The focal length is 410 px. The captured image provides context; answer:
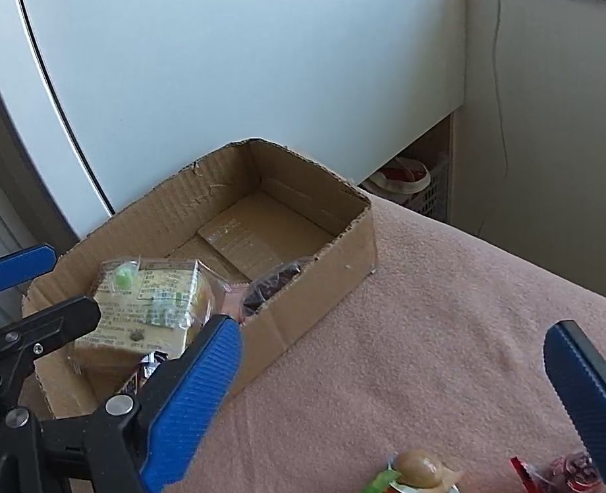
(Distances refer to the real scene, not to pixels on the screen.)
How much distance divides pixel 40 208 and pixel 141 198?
14.4 cm

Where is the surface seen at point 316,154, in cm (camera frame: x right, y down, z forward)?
(1.5, -11.4, 50.2)

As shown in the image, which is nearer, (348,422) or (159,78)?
(348,422)

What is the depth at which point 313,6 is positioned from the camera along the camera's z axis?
38.5cm

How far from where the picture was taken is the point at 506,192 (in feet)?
2.30

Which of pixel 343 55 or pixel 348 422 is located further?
pixel 343 55

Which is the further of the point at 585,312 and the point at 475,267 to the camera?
the point at 475,267

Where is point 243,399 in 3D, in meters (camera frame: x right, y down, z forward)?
(-0.042, 0.100, 0.255)

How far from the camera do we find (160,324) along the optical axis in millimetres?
260

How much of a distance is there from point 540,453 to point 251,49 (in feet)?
1.34

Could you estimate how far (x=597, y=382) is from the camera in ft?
0.22

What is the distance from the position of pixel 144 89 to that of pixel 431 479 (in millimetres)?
350

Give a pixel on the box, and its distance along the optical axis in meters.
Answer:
(308,316), 0.268 meters

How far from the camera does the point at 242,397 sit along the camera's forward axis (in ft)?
0.84

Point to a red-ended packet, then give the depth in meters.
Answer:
(558, 480), 0.148 meters

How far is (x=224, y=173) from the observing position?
371 mm

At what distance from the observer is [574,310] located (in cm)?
23.6

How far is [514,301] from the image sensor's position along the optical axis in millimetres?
254

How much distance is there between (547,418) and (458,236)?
162 mm
